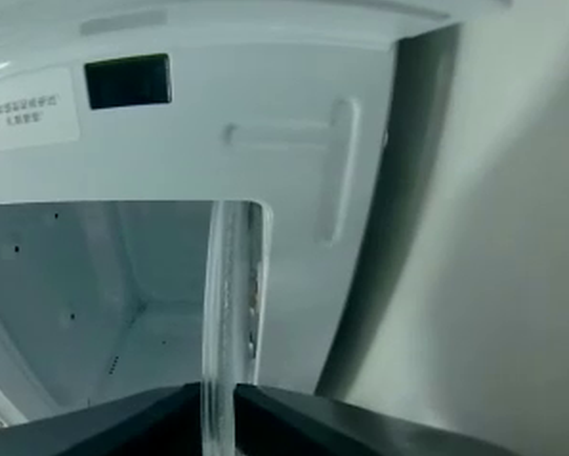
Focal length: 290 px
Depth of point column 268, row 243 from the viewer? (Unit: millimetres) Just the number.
84

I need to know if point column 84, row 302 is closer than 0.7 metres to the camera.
Yep.

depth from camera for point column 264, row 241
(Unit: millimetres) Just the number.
84

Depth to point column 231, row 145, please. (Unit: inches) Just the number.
2.7

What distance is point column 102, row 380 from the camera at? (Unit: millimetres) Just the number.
266

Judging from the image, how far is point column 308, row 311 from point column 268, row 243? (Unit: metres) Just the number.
0.031

